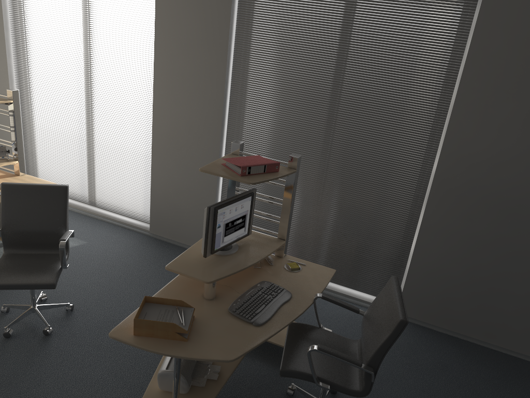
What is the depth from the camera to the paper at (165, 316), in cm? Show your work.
Edge pixels: (142, 307), (191, 319)
Real span parallel to the image plane ≈ 29.1 cm
Span in the image = √((191 − 142)² + (319 − 307)²) = 50 px
Focal length ≈ 460 px
Depth = focal length × real span / span in the image = 460 × 29.1 / 50 = 267.7 cm
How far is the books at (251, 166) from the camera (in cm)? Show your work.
Edge pixels: (227, 167), (279, 162)
Real span parallel to the image plane ≈ 37.1 cm
Span in the image = √((279 − 227)² + (167 − 162)²) = 52 px
Depth = focal length × real span / span in the image = 460 × 37.1 / 52 = 328.2 cm
